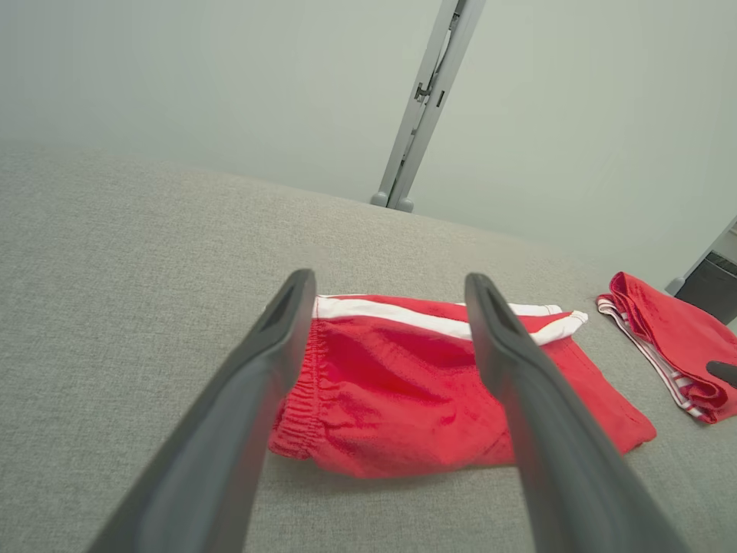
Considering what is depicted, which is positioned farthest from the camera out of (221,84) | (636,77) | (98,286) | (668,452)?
(636,77)

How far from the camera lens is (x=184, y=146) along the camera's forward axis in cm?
78.3

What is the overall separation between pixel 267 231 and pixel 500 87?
0.679 metres

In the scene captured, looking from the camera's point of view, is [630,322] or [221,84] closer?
[630,322]

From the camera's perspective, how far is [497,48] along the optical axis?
0.749 m

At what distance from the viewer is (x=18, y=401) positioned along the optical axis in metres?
0.200

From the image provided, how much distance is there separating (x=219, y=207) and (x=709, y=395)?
0.533 m

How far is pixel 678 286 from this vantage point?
116.7 centimetres

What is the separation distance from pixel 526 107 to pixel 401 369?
81.2cm

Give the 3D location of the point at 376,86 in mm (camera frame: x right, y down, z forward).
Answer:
(18, -398, 767)

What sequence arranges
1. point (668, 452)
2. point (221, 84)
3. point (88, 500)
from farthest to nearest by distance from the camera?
point (221, 84)
point (668, 452)
point (88, 500)

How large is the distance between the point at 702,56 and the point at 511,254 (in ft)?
2.501

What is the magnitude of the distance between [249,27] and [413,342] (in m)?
0.709

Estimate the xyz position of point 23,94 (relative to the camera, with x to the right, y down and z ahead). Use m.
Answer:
(-0.650, -0.343, 0.676)

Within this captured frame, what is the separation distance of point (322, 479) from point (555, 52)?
0.910 m

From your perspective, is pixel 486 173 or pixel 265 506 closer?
pixel 265 506

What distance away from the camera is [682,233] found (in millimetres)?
1058

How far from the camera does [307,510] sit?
207 mm

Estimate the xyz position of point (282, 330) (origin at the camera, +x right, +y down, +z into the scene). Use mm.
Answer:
(-18, 11, 81)

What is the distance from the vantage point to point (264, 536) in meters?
0.194

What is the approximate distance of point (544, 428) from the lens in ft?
0.213

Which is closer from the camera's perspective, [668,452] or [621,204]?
[668,452]

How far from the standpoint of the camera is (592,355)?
38.5cm
